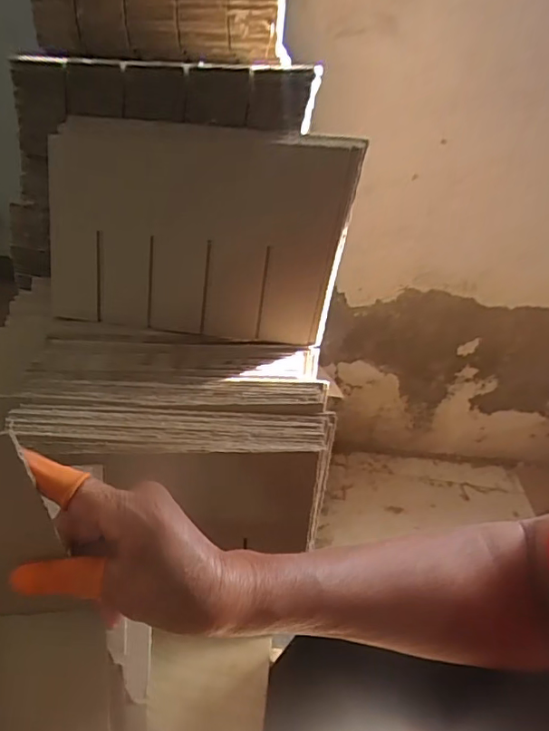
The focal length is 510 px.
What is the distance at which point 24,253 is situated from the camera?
1.890 feet

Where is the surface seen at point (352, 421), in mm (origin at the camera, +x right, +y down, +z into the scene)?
(150, 142, 1146)

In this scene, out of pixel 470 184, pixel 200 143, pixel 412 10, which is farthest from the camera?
pixel 470 184

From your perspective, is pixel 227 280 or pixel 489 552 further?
pixel 227 280

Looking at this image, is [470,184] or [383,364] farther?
[383,364]

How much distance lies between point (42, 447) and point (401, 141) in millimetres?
677

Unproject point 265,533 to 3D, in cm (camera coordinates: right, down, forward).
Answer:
(-1.0, 15.2, 43.4)

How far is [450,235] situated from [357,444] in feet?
1.445

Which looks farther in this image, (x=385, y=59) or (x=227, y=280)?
(x=385, y=59)

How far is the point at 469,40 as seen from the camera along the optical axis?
2.637ft

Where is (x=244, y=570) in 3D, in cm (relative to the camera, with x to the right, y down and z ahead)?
(-1.7, 11.3, 26.2)

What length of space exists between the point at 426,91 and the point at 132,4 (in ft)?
1.278

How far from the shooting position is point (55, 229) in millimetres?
520

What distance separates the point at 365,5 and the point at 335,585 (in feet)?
2.434

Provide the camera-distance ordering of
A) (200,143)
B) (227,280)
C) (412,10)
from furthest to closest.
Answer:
1. (412,10)
2. (227,280)
3. (200,143)

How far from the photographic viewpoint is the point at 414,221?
3.086 feet

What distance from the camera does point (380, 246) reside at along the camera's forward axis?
95.3 cm

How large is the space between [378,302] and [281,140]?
0.535 metres

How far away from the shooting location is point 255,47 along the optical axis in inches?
26.14

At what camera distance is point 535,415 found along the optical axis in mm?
1142

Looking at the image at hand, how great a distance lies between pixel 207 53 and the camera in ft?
2.194

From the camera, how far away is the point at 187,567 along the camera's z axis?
0.763 feet

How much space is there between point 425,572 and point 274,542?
16.2cm
